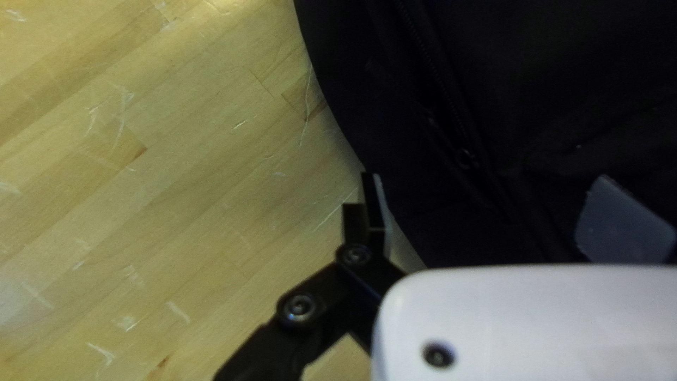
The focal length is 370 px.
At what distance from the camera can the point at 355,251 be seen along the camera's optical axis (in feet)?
0.348

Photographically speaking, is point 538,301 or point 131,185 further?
point 131,185

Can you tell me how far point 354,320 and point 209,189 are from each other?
181 mm

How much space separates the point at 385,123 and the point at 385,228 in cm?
14.7

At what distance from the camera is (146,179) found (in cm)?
24.9

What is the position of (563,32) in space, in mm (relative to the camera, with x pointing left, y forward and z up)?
(-104, 169, 69)

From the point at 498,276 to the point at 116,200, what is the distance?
0.802 feet

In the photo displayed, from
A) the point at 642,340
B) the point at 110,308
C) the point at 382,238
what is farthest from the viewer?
the point at 110,308

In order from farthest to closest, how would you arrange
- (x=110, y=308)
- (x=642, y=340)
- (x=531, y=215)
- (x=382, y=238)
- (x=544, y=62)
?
(x=110, y=308)
(x=531, y=215)
(x=544, y=62)
(x=382, y=238)
(x=642, y=340)

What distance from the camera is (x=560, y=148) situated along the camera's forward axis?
0.616ft

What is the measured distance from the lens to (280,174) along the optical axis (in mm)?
269

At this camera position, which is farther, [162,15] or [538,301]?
[162,15]

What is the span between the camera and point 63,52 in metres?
0.241

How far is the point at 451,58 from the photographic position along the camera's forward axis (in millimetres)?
179

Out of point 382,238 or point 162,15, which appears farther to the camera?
point 162,15

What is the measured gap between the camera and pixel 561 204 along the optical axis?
194 mm

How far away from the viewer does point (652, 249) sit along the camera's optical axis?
0.381 ft

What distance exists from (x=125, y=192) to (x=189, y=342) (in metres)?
0.111

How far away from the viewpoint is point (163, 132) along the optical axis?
252 millimetres

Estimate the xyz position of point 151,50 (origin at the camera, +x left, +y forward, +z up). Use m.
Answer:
(0.125, 0.252, 0.091)

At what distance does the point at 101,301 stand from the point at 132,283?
0.021 m

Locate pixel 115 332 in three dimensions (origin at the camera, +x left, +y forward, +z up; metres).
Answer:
(0.144, 0.242, -0.097)

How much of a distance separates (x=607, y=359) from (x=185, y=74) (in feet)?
0.875
